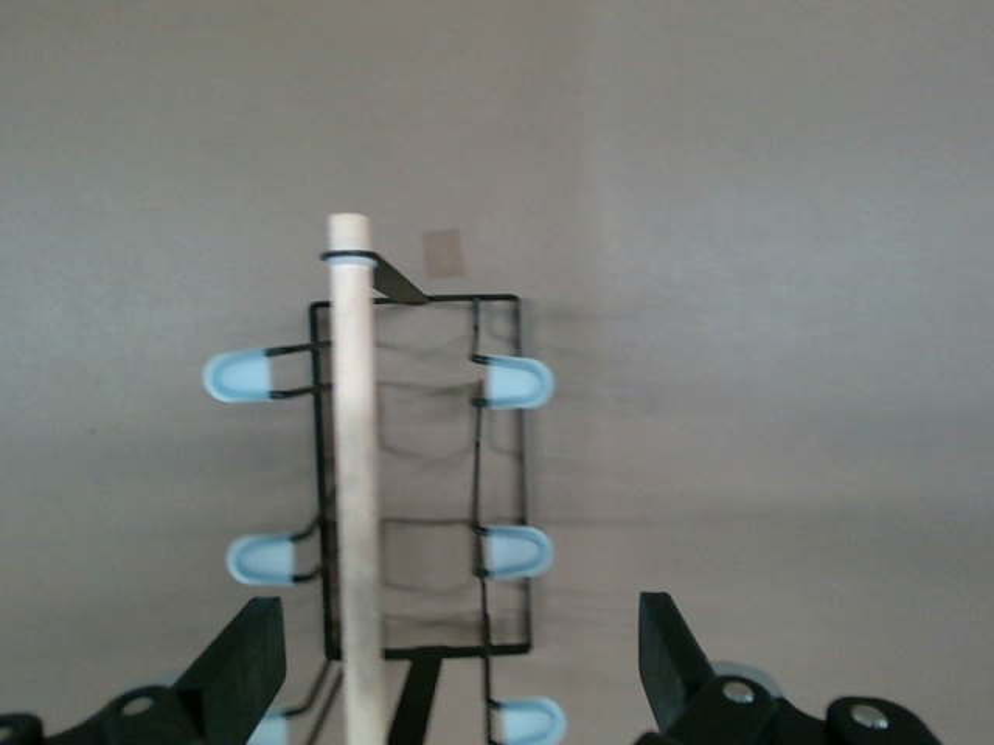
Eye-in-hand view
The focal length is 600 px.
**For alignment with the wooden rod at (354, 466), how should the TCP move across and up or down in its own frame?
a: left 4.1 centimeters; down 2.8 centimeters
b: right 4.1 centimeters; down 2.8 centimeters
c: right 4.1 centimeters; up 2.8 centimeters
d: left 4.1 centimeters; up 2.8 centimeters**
d

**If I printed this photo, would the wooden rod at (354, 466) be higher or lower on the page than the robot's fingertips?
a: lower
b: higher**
b

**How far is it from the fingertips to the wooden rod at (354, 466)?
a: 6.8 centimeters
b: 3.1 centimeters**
a

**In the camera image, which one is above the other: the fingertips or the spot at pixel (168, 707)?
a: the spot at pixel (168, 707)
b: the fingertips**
b

